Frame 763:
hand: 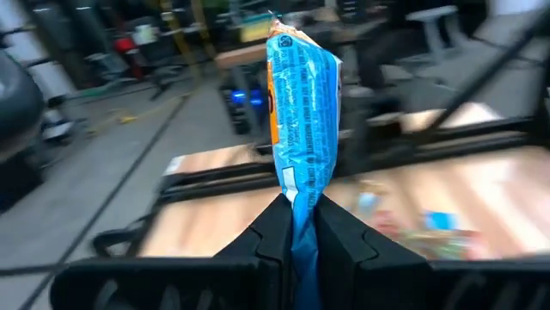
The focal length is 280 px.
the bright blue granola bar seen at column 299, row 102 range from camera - 0.3 ft
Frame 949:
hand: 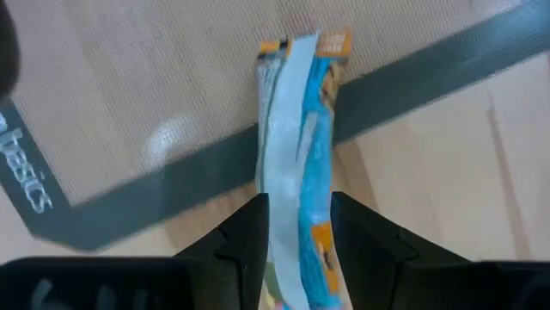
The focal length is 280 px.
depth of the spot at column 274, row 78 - 0.4 ft
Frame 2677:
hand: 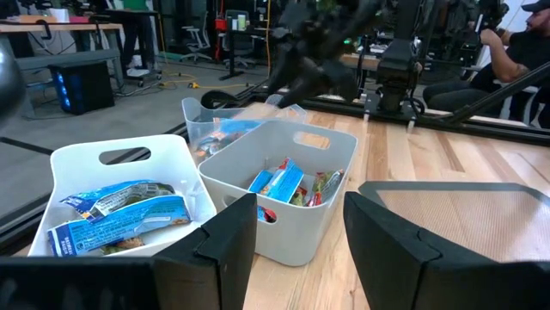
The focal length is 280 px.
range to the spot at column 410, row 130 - 2.2 ft
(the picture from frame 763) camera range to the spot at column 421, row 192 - 1.5 ft
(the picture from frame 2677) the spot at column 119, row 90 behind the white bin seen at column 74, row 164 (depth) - 10.2 ft
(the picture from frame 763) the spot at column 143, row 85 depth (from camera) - 16.2 ft
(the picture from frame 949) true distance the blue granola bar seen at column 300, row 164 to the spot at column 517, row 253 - 0.5 ft
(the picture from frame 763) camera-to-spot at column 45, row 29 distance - 14.0 ft
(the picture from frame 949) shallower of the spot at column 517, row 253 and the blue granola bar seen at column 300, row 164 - the blue granola bar seen at column 300, row 164
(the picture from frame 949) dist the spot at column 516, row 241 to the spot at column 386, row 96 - 0.4 ft
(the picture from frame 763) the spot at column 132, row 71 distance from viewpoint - 15.9 ft
